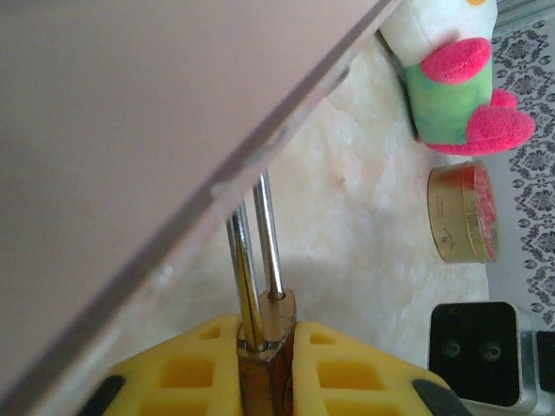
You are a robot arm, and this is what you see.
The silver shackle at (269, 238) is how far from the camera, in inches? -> 3.6 inches
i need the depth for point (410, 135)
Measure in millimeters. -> 332 millimeters
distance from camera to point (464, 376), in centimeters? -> 16.0 centimeters
